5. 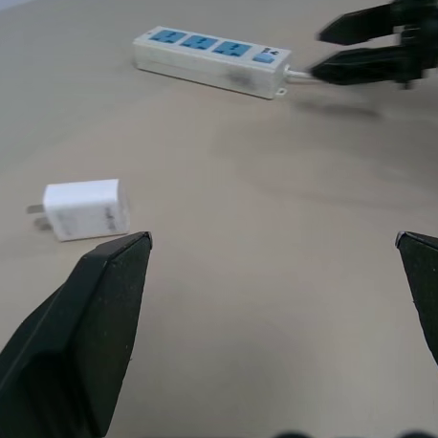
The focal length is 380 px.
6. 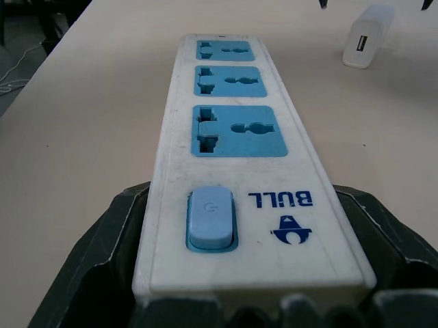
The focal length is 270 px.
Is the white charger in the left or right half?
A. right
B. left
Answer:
A
